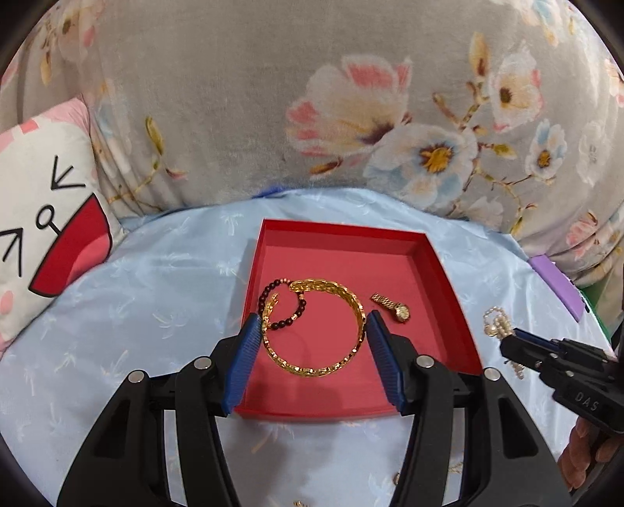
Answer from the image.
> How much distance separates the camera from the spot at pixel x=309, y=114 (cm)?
Looks like 30.5 centimeters.
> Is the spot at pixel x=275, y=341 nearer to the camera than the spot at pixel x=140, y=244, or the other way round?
Looks like the spot at pixel x=275, y=341.
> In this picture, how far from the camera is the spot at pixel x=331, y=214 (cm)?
Approximately 38.2 centimeters.
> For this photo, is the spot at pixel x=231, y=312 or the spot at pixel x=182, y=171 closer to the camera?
Should be the spot at pixel x=231, y=312.
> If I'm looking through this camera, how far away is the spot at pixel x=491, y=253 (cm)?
Approximately 38.3 centimeters.
